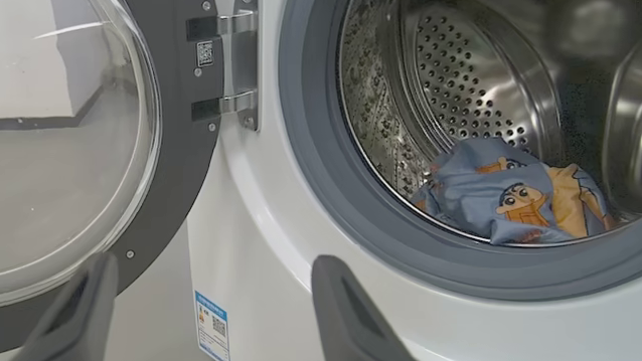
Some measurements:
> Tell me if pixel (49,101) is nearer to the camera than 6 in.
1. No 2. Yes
1. No
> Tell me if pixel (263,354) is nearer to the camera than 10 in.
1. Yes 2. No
2. No
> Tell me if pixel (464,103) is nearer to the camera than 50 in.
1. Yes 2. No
1. Yes
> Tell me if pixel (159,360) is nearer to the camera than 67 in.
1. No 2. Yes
2. Yes
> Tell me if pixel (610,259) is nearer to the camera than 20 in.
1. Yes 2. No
1. Yes
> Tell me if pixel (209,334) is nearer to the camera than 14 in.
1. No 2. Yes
1. No
